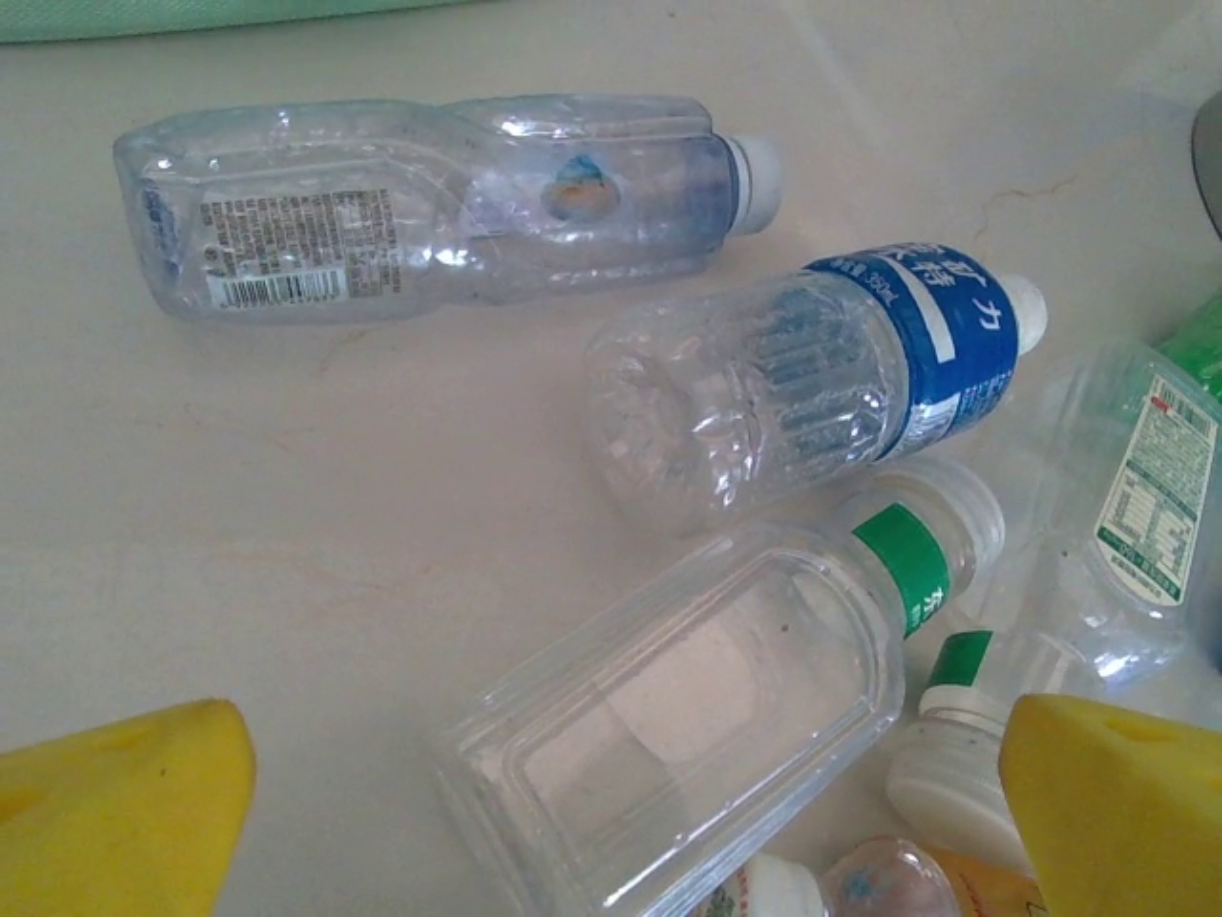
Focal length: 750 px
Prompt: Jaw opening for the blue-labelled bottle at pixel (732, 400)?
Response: 56 mm

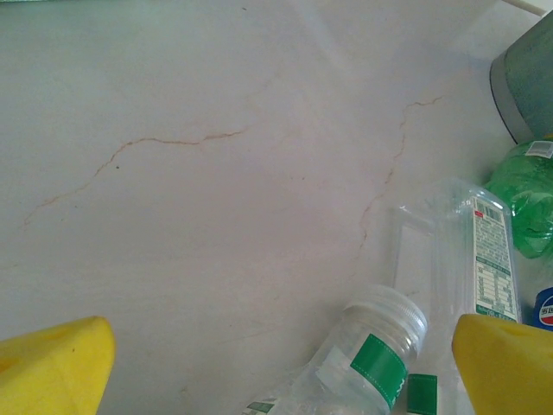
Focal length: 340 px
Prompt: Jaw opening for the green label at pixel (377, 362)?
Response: 24 mm

